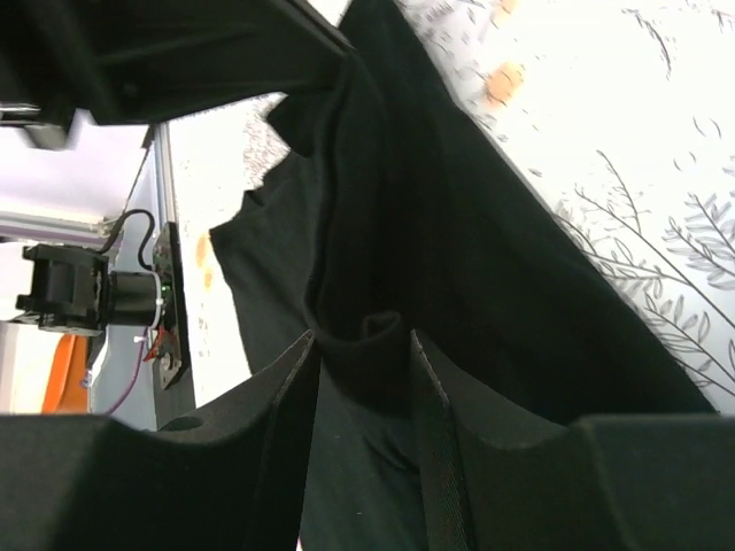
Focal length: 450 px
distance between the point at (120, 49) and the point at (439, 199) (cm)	13
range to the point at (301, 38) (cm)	15
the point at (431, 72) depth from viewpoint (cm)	22
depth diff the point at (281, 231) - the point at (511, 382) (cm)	13
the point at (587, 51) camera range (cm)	17
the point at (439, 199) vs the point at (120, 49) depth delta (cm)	7
